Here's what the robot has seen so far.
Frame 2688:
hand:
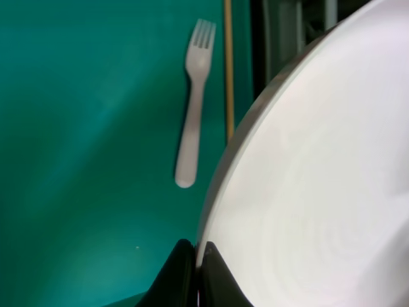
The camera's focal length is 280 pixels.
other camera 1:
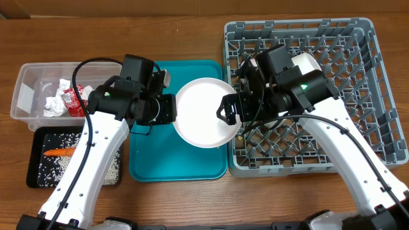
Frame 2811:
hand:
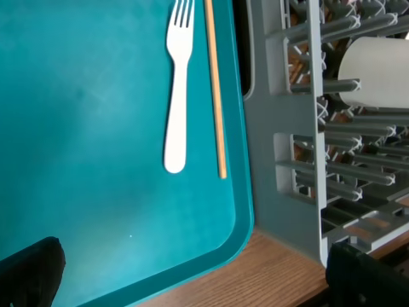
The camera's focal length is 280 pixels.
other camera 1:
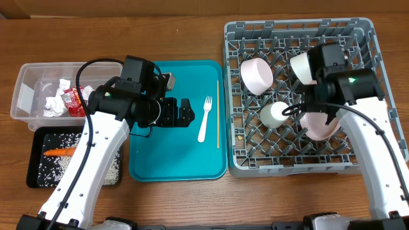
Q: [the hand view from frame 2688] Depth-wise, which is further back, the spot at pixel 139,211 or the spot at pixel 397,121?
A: The spot at pixel 139,211.
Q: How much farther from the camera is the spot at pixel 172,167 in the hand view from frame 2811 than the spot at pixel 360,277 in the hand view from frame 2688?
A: 0.132 m.
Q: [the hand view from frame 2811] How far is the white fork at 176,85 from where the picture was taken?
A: 0.261 m.
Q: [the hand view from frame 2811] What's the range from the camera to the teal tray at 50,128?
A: 0.223 m.
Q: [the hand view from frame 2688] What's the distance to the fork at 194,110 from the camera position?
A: 0.268 m.
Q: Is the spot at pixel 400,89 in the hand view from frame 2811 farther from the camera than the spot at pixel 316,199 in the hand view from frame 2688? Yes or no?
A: Yes.
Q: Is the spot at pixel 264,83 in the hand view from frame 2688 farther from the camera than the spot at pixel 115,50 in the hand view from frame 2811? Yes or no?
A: Yes.
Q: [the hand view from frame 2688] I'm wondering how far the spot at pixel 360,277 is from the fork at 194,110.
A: 0.187 m.
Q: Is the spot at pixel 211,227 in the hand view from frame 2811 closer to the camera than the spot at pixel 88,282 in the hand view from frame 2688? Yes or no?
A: No.
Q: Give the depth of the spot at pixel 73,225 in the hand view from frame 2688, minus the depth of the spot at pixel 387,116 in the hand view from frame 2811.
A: -0.106 m.
